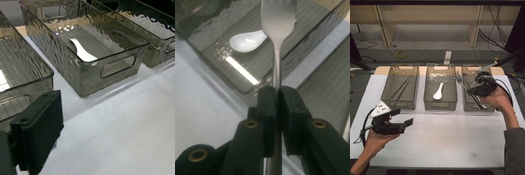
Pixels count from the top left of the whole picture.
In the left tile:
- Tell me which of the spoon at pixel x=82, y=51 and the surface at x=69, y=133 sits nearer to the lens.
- the surface at x=69, y=133
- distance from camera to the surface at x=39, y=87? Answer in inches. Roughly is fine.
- ~8 in
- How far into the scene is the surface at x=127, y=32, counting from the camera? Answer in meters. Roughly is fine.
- ~0.33 m
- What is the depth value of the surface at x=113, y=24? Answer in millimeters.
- ~356 mm
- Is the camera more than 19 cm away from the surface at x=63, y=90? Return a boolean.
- true
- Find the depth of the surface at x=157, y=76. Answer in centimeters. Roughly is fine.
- ~34 cm
